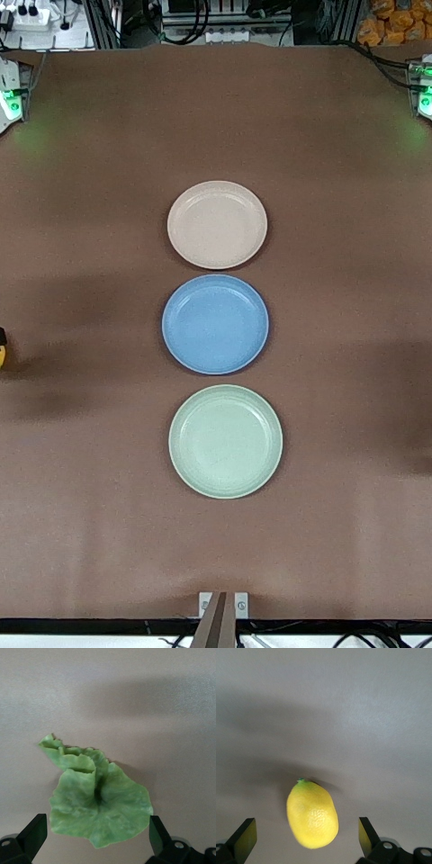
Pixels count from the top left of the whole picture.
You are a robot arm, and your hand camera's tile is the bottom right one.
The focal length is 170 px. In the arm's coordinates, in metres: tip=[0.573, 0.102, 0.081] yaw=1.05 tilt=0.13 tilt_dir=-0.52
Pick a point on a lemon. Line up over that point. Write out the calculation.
Lemon: pixel (312, 815)
Where the gripper would land: (309, 796)
Gap right in the image ≈ 0.003 m
Gap up in the image ≈ -0.018 m
Image right, in the arm's axes = (cos(yaw), sin(yaw)) = (cos(1.05), sin(1.05)) = (0.498, 0.867)
Image up, in the arm's axes = (-sin(yaw), cos(yaw)) = (-0.867, 0.498)
Move = gap right · image right + gap up · image up = 0.003 · (0.498, 0.867) + (-0.018) · (-0.867, 0.498) = (0.017, -0.006) m
Target = tip + move = (0.573, 0.102) + (0.017, -0.006) = (0.590, 0.096) m
Distance to move = √(0.017² + (-0.006)²) = 0.018 m
Already lined up (within 0.02 m)? 0.018 < 0.02, so yes
